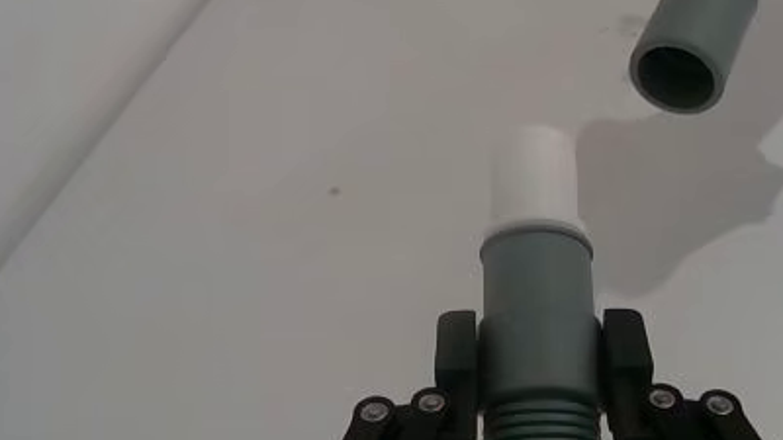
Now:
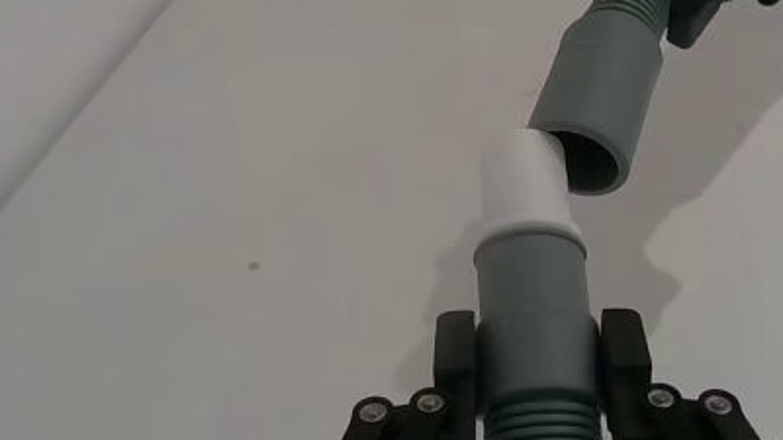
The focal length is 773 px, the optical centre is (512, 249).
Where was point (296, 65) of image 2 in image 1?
[369, 12]
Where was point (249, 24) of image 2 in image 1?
out of view
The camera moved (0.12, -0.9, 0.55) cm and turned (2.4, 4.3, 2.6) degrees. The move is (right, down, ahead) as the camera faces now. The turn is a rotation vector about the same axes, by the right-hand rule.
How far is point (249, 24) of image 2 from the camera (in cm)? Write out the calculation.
Same point in image 1: out of view, so can't triangulate
Estimated depth ~ 48.1 cm
